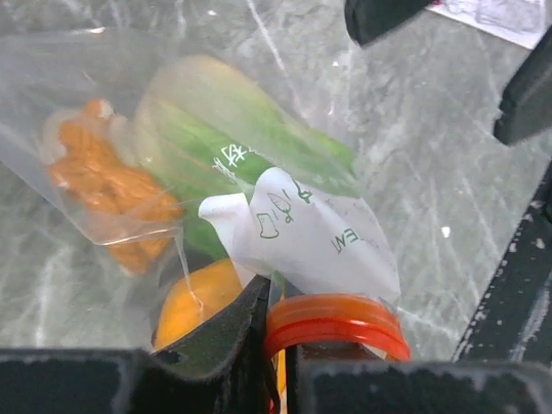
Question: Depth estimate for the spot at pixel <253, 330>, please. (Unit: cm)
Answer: about 9.5 centimetres

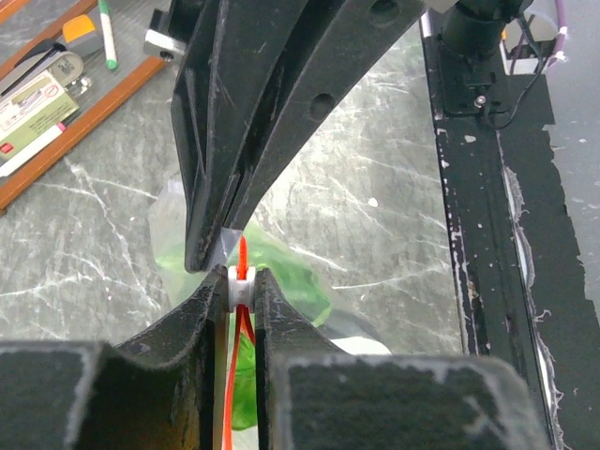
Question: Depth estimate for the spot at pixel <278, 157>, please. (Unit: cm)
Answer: about 13.9 centimetres

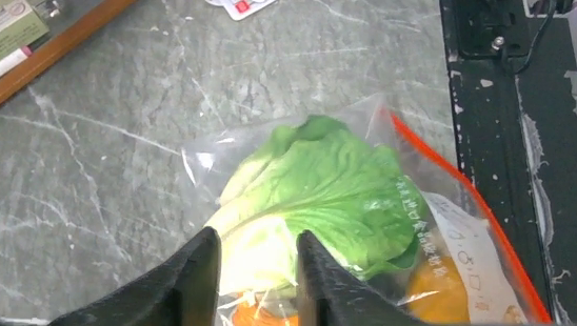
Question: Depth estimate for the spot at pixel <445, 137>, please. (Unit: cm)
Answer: about 44.0 centimetres

